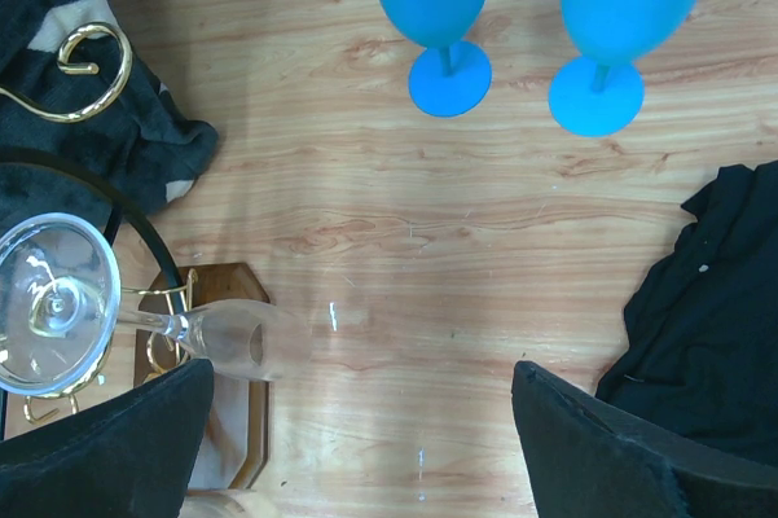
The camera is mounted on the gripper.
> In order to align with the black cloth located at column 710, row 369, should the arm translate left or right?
right
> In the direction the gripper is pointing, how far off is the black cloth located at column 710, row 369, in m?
0.108 m
